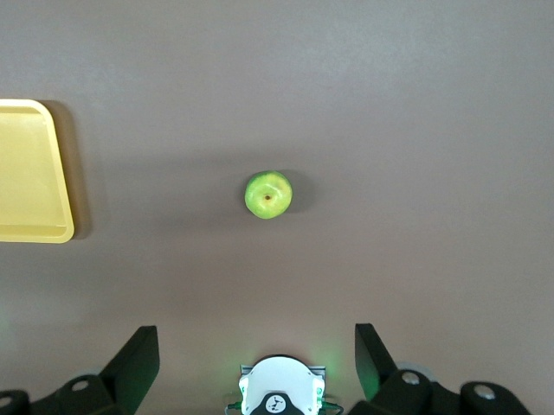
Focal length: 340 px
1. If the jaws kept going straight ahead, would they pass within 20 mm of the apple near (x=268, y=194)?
no
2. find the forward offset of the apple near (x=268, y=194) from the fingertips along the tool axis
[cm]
~39.0 cm
